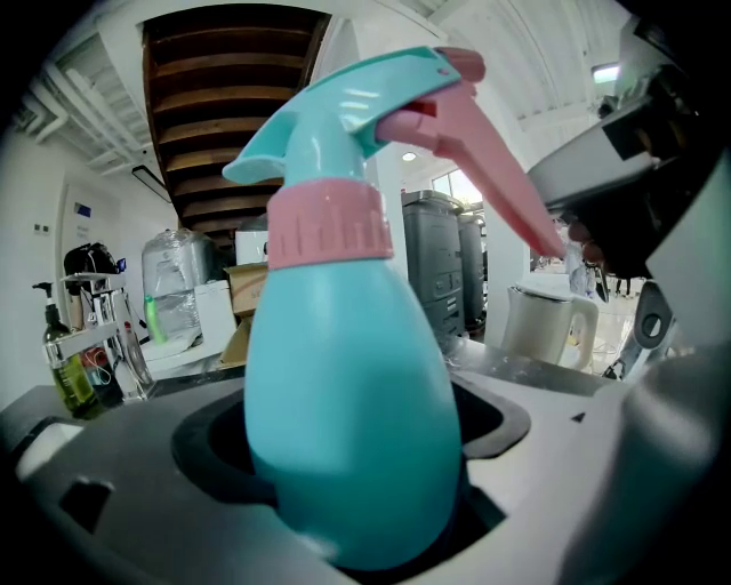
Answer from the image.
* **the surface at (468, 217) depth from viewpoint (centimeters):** 121.4
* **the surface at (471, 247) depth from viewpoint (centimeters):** 125.5
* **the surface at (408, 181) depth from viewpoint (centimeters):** 621.8
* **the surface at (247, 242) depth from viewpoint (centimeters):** 92.1
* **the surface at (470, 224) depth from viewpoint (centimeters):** 122.4
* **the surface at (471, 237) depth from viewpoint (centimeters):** 124.4
